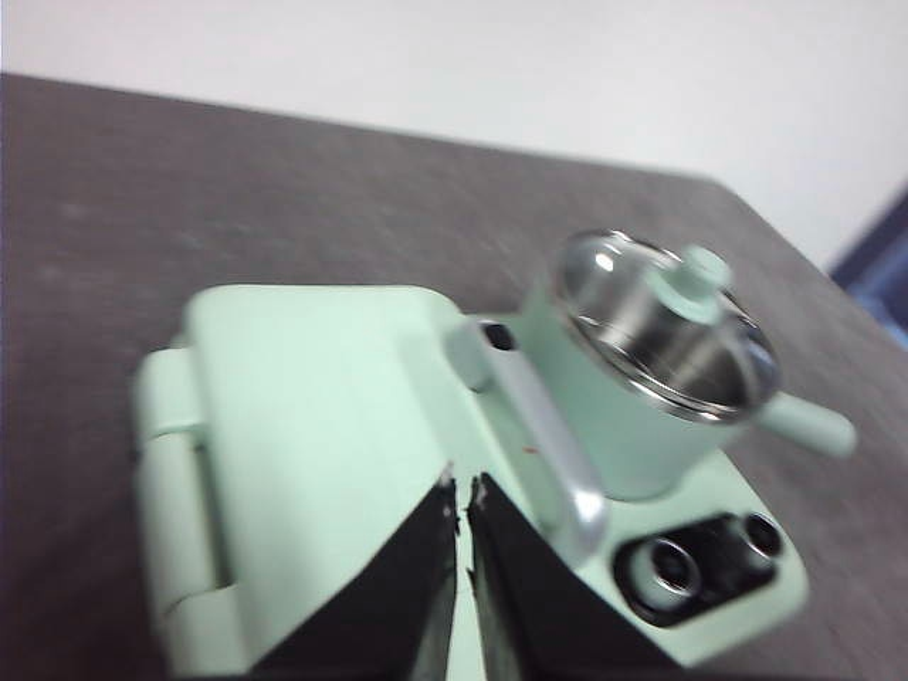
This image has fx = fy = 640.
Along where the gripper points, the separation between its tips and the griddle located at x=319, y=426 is 17.0 centimetres.
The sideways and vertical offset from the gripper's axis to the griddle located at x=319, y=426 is 7.0 centimetres left and 7.5 centimetres down.
